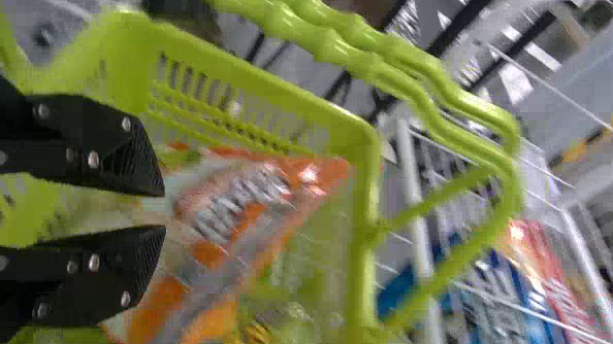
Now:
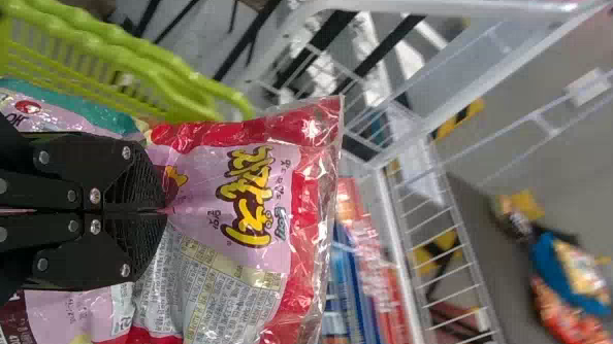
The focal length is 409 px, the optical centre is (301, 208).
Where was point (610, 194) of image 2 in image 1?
out of view
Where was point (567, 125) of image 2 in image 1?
out of view
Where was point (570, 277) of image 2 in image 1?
out of view
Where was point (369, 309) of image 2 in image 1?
out of view
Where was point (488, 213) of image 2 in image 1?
out of view
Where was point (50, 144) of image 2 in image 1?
on the gripper
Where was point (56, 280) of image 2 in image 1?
on the gripper
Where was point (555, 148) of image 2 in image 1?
out of view
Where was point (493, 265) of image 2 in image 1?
out of view
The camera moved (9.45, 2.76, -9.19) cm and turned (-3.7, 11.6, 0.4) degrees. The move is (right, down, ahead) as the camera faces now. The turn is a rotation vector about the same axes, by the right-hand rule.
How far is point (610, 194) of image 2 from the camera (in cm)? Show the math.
In image 1: out of view, so can't triangulate
Estimated depth ≈ 155.3 cm
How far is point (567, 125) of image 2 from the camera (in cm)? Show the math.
In image 1: out of view, so can't triangulate
Estimated depth ≈ 149.2 cm
